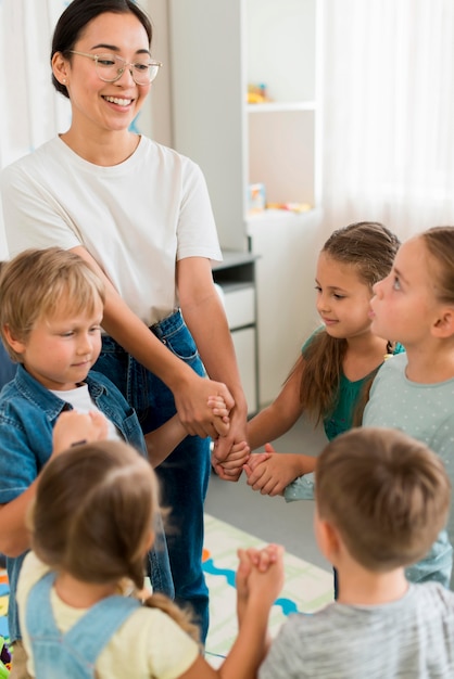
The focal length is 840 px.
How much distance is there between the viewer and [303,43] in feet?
13.2

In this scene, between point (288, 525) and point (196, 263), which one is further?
point (288, 525)

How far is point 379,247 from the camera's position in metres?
1.68

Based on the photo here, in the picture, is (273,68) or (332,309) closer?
(332,309)

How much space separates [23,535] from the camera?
127cm

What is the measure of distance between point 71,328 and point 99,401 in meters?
0.18

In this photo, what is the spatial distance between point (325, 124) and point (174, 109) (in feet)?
2.43

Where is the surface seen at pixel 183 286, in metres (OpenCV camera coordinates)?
(-0.10, -0.12, 1.84)

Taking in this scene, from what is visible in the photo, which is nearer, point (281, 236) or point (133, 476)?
point (133, 476)

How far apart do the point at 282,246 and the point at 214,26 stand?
3.47 ft

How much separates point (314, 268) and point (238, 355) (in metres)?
0.66

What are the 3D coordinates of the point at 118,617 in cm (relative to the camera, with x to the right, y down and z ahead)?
(-13, 35, 104)

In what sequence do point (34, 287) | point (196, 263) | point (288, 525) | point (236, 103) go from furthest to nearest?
point (236, 103) → point (288, 525) → point (196, 263) → point (34, 287)

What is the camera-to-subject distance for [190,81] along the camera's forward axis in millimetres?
3975

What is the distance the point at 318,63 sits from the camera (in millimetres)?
4020

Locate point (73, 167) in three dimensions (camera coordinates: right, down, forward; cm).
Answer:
(-31, -35, 171)

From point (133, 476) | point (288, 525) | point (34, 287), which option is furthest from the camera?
point (288, 525)

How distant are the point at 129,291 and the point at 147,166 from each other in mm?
273

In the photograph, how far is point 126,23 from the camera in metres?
1.71

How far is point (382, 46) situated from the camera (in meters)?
3.71

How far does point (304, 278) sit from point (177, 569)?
2.47 m

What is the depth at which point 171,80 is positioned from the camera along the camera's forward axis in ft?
13.3

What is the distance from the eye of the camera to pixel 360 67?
3.86 metres
